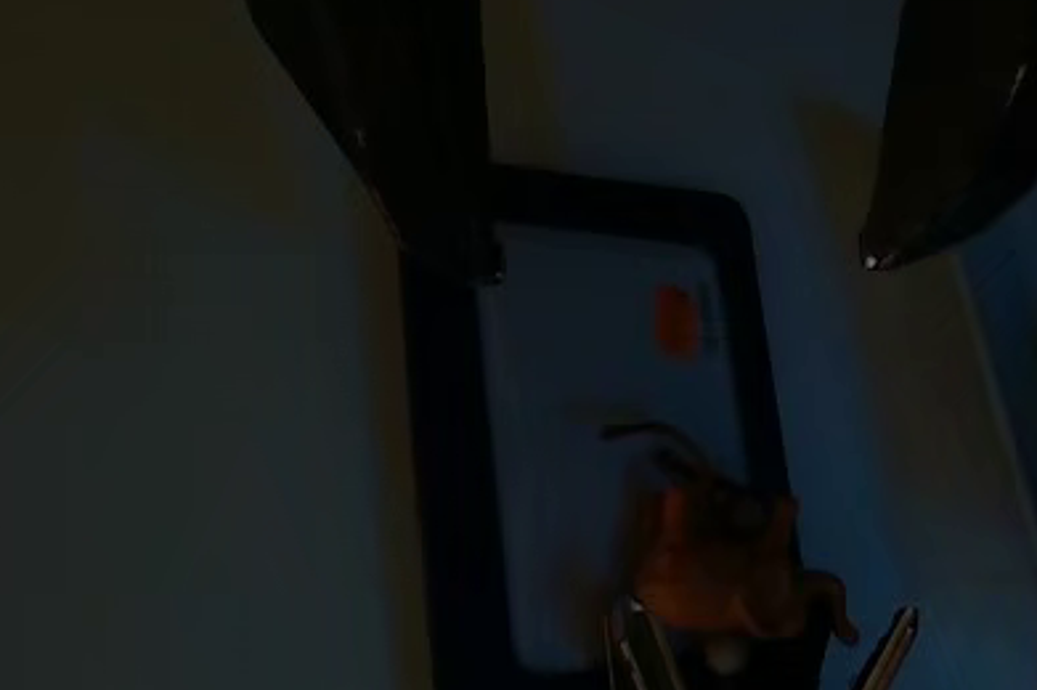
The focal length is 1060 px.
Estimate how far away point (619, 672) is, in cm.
13.2
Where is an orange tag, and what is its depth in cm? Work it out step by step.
Location: (677, 309)
Endpoints: (678, 287), (678, 356)
Size in pixels = 356 − 287 = 69 px
Physical size ≈ 1.2 cm
Depth = focal length × physical size / size in pixels = 1060 × 1.2 / 69 = 18.4 cm
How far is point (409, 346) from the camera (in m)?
0.14
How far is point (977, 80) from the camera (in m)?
0.08
